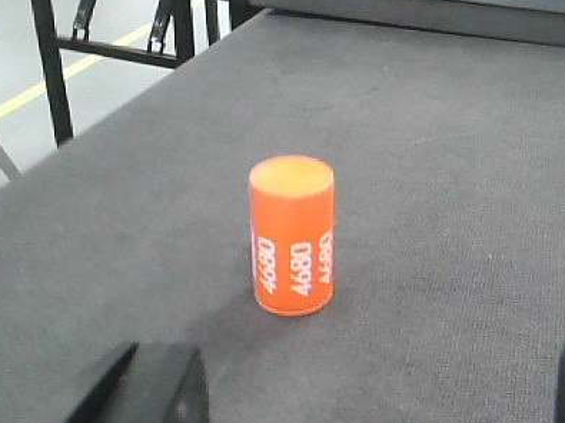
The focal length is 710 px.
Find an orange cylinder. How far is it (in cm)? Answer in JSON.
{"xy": [292, 186], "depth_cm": 38.3}
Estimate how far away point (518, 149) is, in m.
0.611
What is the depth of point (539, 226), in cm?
50.8
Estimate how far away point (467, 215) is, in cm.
51.4
